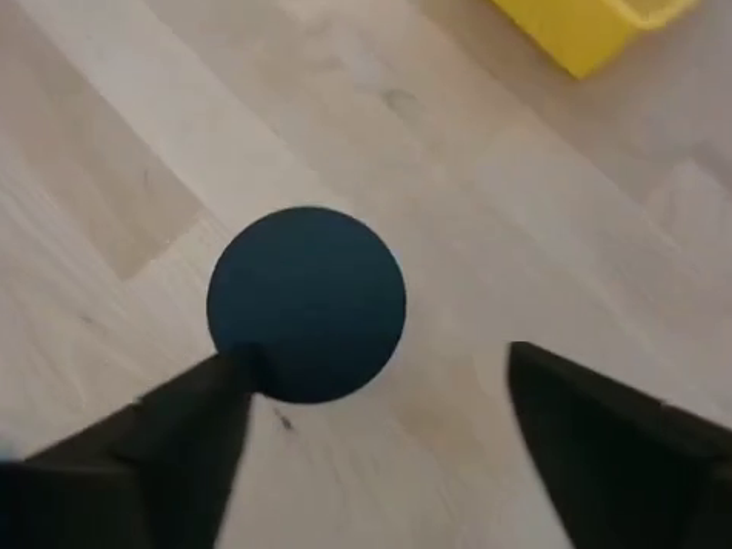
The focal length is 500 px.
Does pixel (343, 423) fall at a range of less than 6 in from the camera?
No.
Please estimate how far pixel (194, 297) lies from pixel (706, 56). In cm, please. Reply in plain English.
The segment joining pixel (194, 297) and pixel (706, 56) has a length of 25.7 cm.
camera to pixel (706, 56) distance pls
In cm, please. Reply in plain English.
The range from the camera to pixel (706, 56) is 23.9 cm.
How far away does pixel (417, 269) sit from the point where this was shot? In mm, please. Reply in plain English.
The z-distance from the camera to pixel (417, 269) is 216 mm.
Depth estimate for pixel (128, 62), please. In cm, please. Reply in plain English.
From the viewpoint of this photo, pixel (128, 62) is 22.9 cm away.
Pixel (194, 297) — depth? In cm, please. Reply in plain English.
Seen from the camera, pixel (194, 297) lies at a depth of 21.0 cm.
